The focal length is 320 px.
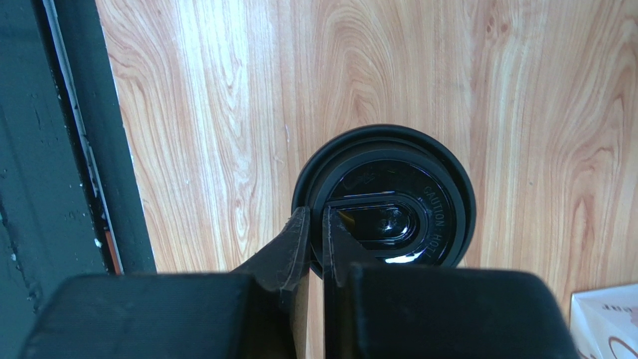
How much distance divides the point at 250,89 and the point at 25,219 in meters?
0.198

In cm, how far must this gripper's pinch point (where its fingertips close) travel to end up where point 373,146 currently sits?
4.2

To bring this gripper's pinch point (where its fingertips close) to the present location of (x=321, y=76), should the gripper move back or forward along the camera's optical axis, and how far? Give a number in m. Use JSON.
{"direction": "forward", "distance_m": 0.081}

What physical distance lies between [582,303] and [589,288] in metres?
0.020

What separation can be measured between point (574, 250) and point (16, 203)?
1.493 feet

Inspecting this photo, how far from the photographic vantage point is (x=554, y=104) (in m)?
0.245

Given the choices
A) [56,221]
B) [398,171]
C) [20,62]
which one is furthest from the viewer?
[56,221]

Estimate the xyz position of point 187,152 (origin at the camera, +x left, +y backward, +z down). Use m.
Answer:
(0.095, -0.240, -0.019)

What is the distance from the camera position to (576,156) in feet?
0.841

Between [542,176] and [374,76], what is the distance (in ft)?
0.530

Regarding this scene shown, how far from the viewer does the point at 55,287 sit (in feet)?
0.846

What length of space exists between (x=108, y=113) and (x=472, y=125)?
27.2 centimetres

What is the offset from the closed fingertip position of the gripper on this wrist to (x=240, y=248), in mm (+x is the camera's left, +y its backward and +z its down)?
(60, -112, 40)

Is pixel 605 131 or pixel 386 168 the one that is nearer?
pixel 386 168

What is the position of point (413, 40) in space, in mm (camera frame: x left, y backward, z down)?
(-71, -228, -98)

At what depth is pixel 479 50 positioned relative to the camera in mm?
232

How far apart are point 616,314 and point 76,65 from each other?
1.496 ft

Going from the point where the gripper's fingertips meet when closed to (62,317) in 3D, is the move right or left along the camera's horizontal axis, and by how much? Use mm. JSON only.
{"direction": "left", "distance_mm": 24}

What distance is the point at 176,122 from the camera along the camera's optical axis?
23.4cm

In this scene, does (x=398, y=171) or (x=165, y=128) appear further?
(x=165, y=128)

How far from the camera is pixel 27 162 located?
23.3 centimetres

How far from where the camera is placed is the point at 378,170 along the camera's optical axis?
0.473 ft

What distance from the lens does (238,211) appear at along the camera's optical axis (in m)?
0.254

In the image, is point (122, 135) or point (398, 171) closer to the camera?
point (398, 171)

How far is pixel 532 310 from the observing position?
1.24 inches

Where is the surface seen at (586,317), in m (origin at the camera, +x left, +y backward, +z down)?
(-0.235, -0.276, 0.121)

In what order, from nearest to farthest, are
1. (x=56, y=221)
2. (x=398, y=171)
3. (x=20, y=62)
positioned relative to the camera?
(x=398, y=171), (x=20, y=62), (x=56, y=221)
